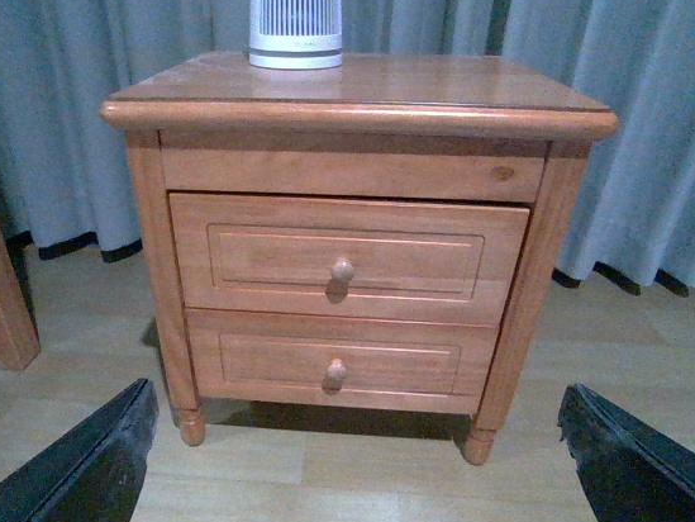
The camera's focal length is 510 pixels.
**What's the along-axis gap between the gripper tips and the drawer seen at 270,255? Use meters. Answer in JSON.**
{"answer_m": 0.38}

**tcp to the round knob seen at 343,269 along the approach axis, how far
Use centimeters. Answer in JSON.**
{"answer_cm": 38}

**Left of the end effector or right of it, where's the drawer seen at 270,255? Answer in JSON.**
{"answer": "left"}

